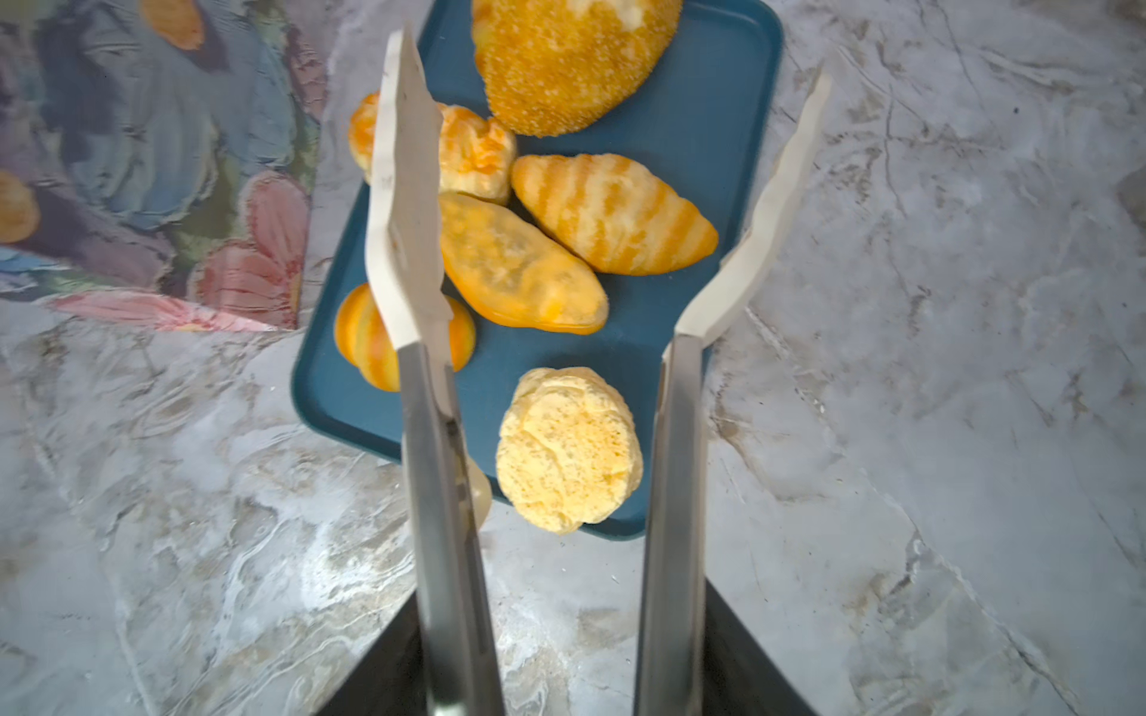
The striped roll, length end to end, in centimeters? Looks like 11.9 centimetres.
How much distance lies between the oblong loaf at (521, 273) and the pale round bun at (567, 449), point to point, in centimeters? Roughly 10.3 centimetres.
